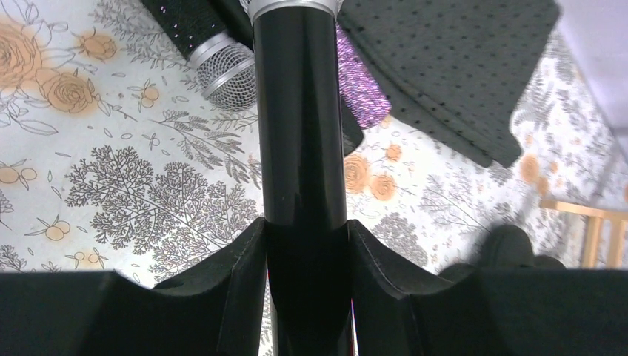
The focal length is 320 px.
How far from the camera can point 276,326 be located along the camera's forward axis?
0.418 feet

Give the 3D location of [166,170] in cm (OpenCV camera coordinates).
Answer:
(-11.7, -0.8, 25.0)

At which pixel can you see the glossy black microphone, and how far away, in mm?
[301, 111], 120 mm

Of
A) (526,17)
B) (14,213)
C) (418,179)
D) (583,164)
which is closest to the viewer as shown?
(14,213)

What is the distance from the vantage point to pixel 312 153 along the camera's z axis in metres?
0.120

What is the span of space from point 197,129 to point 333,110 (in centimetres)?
16.8

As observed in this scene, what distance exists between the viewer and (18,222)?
0.214m

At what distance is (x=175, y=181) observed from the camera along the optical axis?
253 millimetres

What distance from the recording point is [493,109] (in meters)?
0.379

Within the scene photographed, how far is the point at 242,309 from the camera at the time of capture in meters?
0.080

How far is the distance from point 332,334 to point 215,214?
17.4 centimetres

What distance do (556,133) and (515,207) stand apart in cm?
13.7

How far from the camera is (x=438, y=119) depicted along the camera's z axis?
0.335m

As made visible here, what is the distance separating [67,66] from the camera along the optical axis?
8.64 inches

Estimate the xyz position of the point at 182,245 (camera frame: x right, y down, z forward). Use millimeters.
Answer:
(-108, 52, 259)

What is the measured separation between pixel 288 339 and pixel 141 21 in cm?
24.4

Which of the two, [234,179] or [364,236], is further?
[234,179]

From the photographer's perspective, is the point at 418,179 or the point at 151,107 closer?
the point at 151,107
